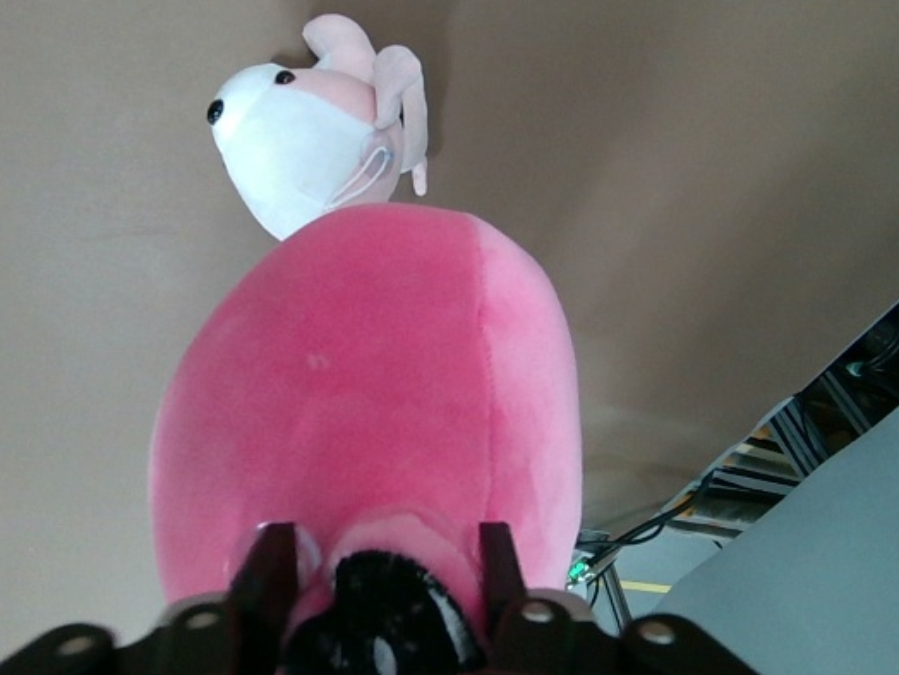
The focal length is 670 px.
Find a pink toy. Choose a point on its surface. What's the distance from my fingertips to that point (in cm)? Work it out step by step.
Where the fingertips would meet: at (387, 555), depth ≈ 16.4 cm
Pink toy: at (376, 392), depth ≈ 16.9 cm
Forward = object depth - fingertip depth = 16.9 - 16.4 = 0.5 cm
Right of the fingertips ≈ -0.3 cm
Down from the fingertips ≈ -4.0 cm
Straight-line distance = sqrt(forward^2 + right^2 + down^2) = sqrt(0.5^2 + (-0.3)^2 + (-4.0)^2) = 4.0 cm
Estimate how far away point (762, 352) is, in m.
0.746
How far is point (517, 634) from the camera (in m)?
0.109
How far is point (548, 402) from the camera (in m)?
0.178
